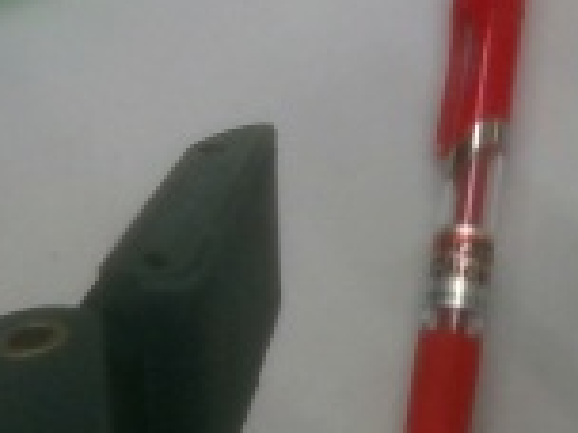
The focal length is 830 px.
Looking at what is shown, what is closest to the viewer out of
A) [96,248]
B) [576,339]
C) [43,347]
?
[43,347]

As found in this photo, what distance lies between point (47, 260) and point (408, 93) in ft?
0.27

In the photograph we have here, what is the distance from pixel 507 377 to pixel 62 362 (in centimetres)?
10.5

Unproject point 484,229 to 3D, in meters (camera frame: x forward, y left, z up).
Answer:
(0.155, -0.038, -0.003)

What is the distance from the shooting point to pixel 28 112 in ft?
0.64

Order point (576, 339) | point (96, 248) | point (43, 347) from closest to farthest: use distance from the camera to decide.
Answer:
point (43, 347)
point (576, 339)
point (96, 248)

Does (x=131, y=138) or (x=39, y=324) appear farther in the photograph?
(x=131, y=138)

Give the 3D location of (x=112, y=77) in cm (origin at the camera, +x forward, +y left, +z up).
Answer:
(19.4, 4.0, 3.2)

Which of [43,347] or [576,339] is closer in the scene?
[43,347]

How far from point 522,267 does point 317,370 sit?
1.75 inches

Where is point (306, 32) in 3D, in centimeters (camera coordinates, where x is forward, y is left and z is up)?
(18.8, -0.4, 4.2)

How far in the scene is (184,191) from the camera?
8.8 centimetres

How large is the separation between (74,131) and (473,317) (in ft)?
0.32

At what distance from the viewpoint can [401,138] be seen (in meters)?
0.17

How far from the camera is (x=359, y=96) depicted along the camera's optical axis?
0.18 metres

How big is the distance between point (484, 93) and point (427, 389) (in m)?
0.06

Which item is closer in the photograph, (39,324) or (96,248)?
(39,324)

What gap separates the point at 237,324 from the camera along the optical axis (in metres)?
0.09

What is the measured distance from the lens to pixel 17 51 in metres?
0.20

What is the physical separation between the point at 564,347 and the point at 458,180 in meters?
0.04

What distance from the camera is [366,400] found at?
15.8cm

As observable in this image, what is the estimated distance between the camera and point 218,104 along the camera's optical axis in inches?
7.33

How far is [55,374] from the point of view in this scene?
0.220 feet
